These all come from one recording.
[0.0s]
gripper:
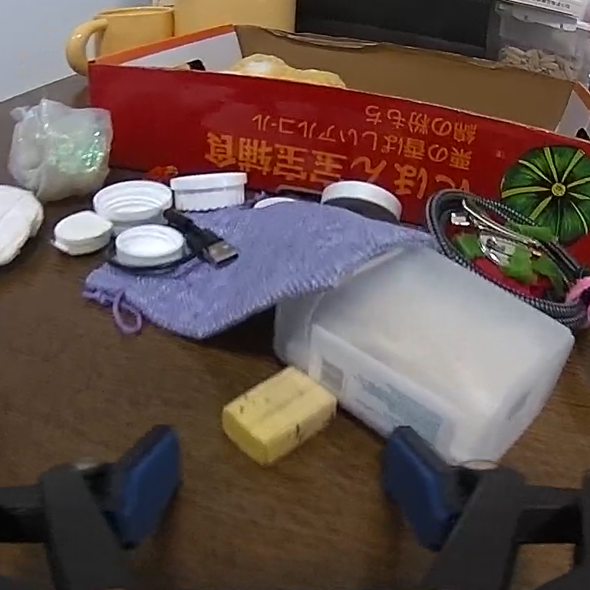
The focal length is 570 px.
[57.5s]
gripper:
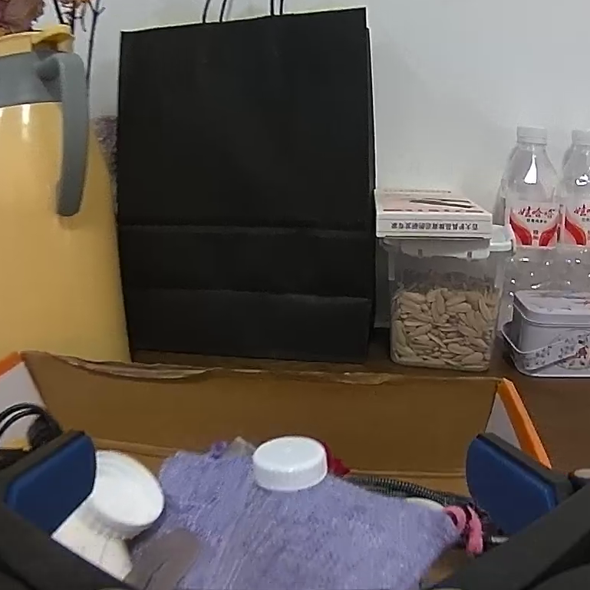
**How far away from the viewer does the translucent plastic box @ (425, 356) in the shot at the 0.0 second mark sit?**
Approximately 15.8 centimeters.

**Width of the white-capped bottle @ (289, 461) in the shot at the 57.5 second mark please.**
2.9 centimeters, roughly.

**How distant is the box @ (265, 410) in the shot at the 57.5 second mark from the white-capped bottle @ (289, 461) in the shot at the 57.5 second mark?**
Estimated: 13.5 centimeters.

